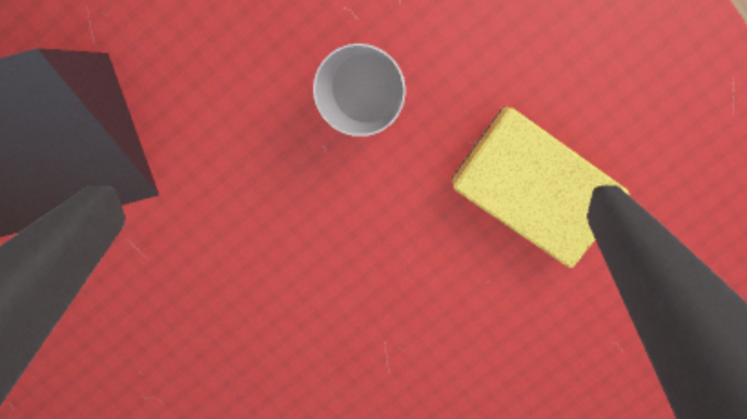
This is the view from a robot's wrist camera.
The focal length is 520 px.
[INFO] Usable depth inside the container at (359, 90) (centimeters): 4.6
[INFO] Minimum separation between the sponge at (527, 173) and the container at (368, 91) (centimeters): 5.9
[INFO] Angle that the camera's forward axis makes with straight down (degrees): 16
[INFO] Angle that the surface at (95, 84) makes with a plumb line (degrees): 0
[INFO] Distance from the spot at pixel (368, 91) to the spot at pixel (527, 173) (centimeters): 12.2
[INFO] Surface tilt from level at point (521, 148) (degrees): 0
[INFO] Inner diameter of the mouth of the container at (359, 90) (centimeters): 5.3
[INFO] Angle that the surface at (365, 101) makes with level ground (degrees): 0
